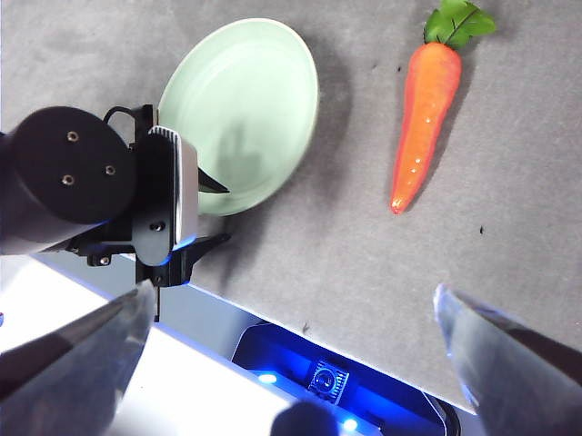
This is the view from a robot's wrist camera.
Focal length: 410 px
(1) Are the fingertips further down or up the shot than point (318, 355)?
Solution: In the shot, the fingertips appear further up.
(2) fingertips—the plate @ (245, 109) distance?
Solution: The distance separating the plate @ (245, 109) from the fingertips is 334 millimeters.
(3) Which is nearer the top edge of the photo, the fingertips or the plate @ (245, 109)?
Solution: The plate @ (245, 109) is nearer the top of the photo than the fingertips.
